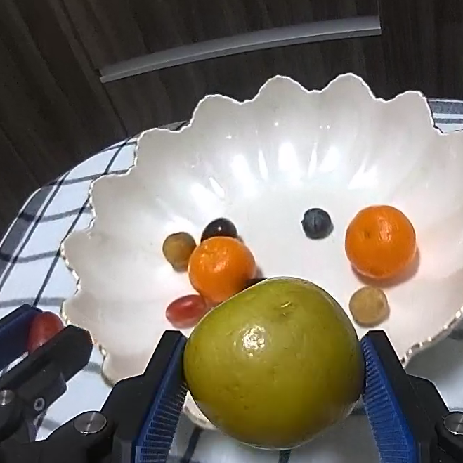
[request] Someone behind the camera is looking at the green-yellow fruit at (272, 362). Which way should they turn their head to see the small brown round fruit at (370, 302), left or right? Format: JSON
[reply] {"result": "right"}
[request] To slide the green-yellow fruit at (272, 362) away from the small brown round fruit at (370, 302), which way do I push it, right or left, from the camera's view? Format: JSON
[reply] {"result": "left"}
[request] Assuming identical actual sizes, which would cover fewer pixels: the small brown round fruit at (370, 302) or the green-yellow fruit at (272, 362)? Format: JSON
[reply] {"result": "the small brown round fruit"}
